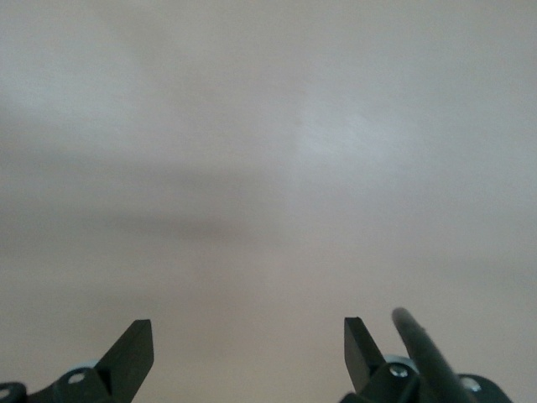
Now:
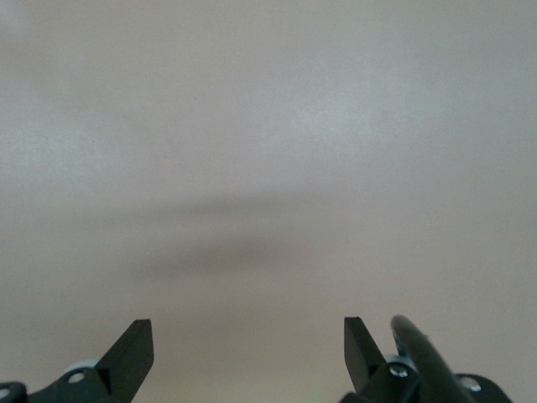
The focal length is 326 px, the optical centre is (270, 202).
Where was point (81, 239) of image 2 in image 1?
[151, 241]
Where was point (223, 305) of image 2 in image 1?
[290, 342]
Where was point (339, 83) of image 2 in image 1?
[472, 142]
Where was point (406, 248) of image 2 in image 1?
[491, 323]
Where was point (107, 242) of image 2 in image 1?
[180, 250]
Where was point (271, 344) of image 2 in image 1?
[329, 392]
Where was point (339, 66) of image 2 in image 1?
[477, 125]
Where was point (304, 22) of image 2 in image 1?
[454, 70]
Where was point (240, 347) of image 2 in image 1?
[295, 388]
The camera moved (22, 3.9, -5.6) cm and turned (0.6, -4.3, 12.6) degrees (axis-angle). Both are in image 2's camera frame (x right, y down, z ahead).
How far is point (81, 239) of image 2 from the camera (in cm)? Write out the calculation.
Match in image 1: (151, 241)
Lens distortion: small
Without the rotation = (151, 241) rotated by (-0.6, 4.3, -12.6) degrees = (189, 265)
Parallax in x = 189 - 81 = 108 px
Pixels from centre = 189 - 270 = -81 px
Depth = (focal length * move right - pixels from centre * move ahead) / parallax = (326 * 22 - (-81) * (-5.6)) / 108 = (7172 - 453.6) / 108 = 6718.4 / 108 = 62.2 cm
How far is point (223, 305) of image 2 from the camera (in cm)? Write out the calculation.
Match in image 1: (290, 342)
Lens distortion: small
Without the rotation = (290, 342) rotated by (-0.6, 4.3, -12.6) degrees = (346, 337)
Parallax in x = 346 - 223 = 123 px
Pixels from centre = 346 - 270 = 76 px
Depth = (focal length * move right - pixels from centre * move ahead) / parallax = (326 * 22 - 76 * (-5.6)) / 123 = (7172 - (-425.6)) / 123 = 7597.6 / 123 = 61.8 cm
